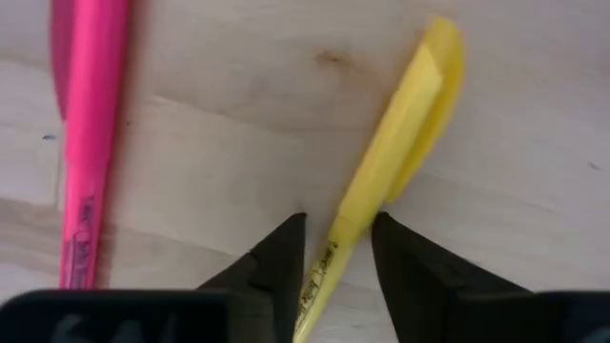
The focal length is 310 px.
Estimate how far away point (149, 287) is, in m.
0.09
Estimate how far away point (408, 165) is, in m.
0.09
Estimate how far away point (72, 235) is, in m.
0.08
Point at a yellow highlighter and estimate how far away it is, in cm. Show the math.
Pixel: (385, 156)
Endpoints: (355, 172), (399, 194)
Apparent size = sqrt((399 - 355)^2 + (194 - 172)^2) = 49 px
Physical size ≈ 1.4 cm
Depth = focal length * physical size / apparent size = 310 * 1.4 / 49 = 8.9 cm
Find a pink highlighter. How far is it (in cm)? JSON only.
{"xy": [87, 133], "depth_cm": 7.6}
